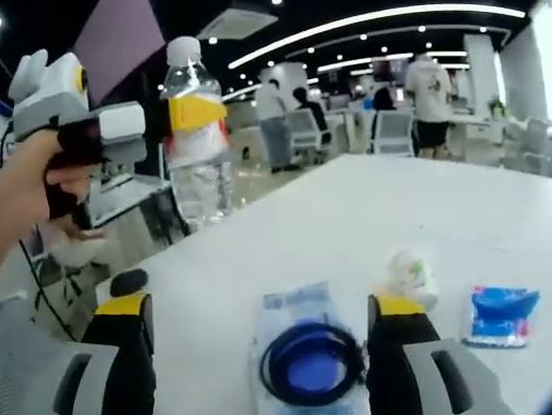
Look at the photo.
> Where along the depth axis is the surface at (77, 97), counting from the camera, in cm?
About 11.2 cm.
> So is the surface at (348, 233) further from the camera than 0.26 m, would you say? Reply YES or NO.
YES
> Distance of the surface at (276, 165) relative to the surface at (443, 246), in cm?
Best guess: 359.0 cm.
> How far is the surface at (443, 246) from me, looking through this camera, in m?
0.351 m.
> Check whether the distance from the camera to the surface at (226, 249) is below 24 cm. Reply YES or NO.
NO
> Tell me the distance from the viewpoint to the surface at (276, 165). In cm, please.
Its depth is about 383.8 cm.
